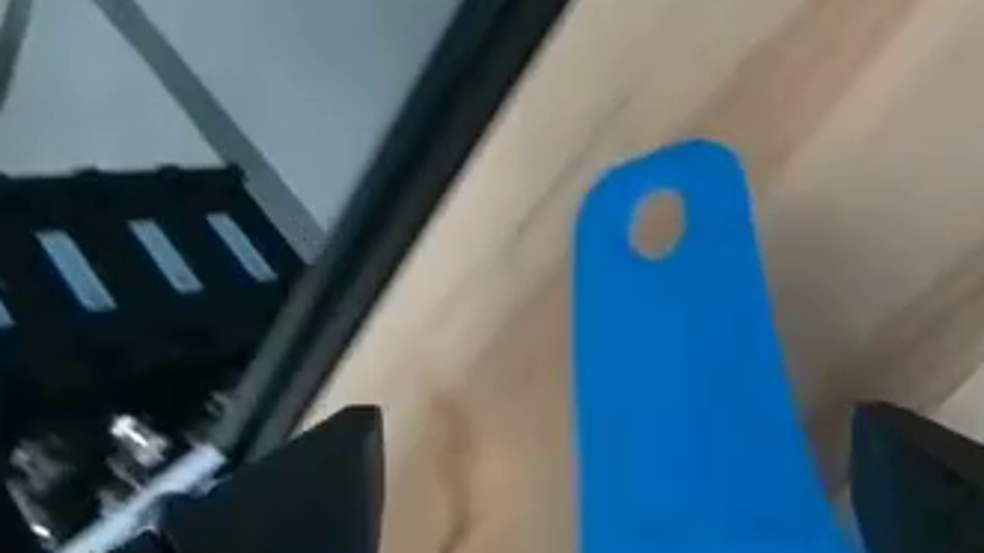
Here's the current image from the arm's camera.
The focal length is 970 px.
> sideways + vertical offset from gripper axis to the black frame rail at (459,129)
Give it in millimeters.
27 to the left and 14 up
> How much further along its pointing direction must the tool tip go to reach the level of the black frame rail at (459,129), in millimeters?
103
